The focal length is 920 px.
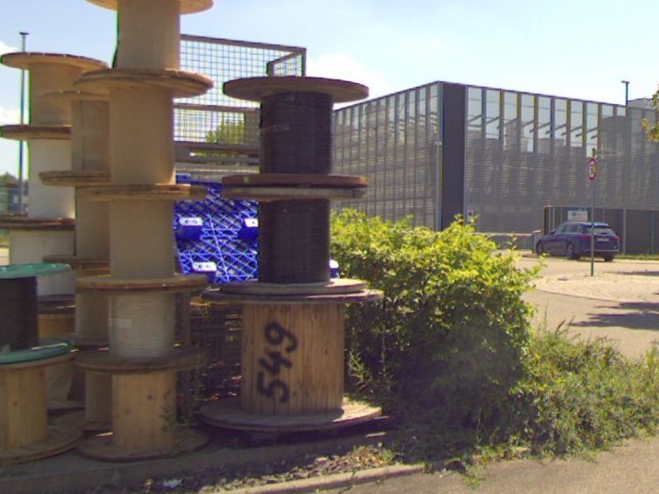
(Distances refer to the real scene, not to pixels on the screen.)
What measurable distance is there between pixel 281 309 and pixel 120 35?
1957 millimetres

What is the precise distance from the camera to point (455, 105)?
50581 millimetres

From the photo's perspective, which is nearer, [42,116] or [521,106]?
[42,116]

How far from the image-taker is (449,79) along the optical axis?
165 ft

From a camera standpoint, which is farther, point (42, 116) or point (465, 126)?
point (465, 126)

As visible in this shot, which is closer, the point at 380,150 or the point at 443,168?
the point at 443,168

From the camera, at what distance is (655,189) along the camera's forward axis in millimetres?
56787

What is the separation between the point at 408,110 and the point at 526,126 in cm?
696

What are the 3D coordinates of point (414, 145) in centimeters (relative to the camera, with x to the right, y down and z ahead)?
(501, -565, 5275)

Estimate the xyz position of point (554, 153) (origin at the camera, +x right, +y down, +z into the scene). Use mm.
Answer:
(13471, -5368, 53409)

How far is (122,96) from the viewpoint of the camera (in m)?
5.91

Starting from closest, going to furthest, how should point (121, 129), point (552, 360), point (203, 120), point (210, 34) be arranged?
point (121, 129), point (552, 360), point (210, 34), point (203, 120)

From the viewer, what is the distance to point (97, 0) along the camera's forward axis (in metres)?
6.18

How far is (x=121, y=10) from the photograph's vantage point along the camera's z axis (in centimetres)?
597

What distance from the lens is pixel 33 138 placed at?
7.50m

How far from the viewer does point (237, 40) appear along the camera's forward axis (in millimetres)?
7757

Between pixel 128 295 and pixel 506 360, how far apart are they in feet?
8.32

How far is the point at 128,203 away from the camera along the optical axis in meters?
5.92

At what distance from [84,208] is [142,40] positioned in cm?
132

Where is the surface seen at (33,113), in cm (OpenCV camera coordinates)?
(-224, -100, 750)

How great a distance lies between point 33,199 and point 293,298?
2670mm

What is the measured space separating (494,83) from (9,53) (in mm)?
46397

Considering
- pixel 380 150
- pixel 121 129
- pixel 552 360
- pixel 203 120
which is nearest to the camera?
pixel 121 129
